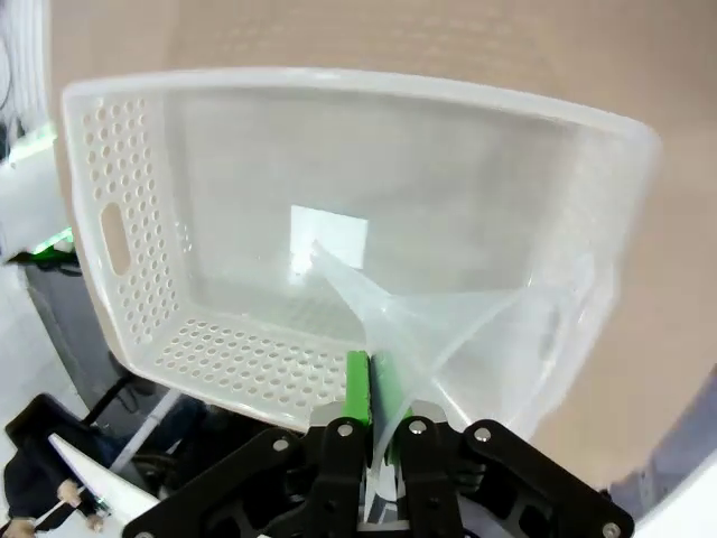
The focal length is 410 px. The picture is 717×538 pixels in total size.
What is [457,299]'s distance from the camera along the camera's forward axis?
0.262 metres

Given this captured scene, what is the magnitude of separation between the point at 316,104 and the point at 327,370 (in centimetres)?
18.1

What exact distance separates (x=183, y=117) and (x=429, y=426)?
9.86 inches

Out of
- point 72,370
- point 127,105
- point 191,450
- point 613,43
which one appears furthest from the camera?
point 72,370

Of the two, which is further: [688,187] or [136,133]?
[136,133]

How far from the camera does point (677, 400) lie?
258mm

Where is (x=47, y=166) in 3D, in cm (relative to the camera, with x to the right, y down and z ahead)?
(-41.9, -14.7, 41.4)

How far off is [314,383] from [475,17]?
25.0 cm

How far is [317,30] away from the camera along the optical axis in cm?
19.6

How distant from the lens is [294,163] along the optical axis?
0.243 meters

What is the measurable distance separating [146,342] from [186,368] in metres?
0.040

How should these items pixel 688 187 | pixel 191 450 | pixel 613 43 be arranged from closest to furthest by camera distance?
1. pixel 613 43
2. pixel 688 187
3. pixel 191 450

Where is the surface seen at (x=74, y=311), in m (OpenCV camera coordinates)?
(-1.589, 0.193, 1.856)

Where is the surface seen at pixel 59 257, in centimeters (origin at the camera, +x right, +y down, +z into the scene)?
(-46.9, -3.0, 51.0)

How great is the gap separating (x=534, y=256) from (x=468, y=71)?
11.6 centimetres

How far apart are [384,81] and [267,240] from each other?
0.548 ft

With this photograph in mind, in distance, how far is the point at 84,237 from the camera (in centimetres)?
21.7

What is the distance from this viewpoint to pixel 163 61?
0.227 meters

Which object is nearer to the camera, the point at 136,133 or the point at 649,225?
the point at 649,225

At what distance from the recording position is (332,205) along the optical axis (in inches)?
9.91

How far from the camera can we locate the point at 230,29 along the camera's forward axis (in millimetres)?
207

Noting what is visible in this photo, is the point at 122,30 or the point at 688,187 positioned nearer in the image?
the point at 688,187

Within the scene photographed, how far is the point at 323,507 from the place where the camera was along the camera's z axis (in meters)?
0.076
